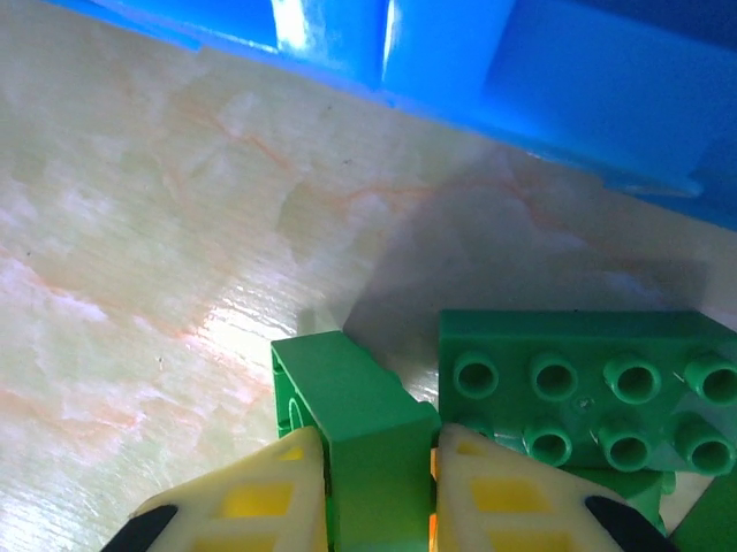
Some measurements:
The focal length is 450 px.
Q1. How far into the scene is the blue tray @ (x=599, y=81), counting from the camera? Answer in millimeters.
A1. Roughly 51 millimeters from the viewpoint.

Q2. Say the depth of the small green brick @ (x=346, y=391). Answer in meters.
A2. 0.089 meters.

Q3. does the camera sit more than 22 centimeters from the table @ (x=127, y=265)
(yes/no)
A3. No

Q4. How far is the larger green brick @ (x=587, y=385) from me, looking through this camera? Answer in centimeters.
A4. The depth is 9.4 centimeters.

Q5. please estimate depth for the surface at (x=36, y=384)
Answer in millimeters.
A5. Somewhere near 141 millimeters.

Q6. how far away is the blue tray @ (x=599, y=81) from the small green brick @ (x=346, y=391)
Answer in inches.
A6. Just about 2.6 inches.

